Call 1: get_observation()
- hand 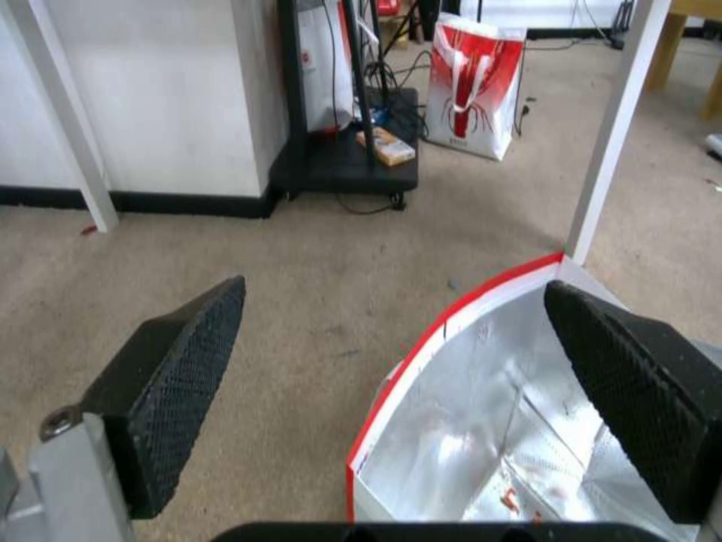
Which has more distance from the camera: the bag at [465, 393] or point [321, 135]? point [321, 135]
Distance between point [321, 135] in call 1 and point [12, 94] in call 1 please 79.0 cm
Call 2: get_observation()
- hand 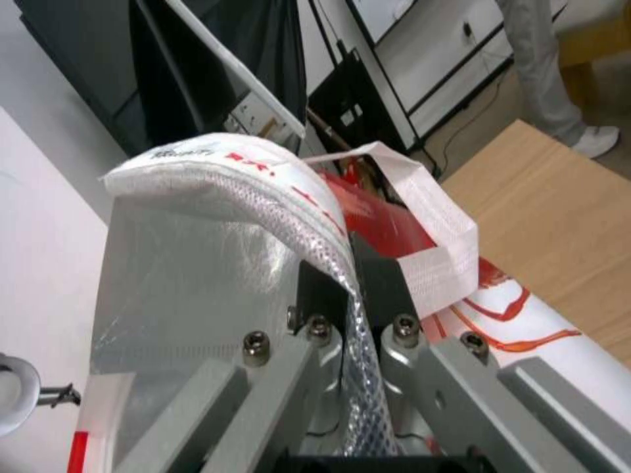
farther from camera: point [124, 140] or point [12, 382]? point [124, 140]
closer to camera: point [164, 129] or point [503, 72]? point [164, 129]
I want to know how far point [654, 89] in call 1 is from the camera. 170.2 cm
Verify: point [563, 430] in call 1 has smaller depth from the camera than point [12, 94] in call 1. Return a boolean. true
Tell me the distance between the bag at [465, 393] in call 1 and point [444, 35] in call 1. 105.4 cm
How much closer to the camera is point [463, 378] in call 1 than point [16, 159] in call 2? 36.4 cm
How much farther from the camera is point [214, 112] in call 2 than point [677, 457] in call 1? 101.3 cm
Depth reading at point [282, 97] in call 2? 120.8 cm
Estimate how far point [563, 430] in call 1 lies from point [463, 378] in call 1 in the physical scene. 16.0 cm
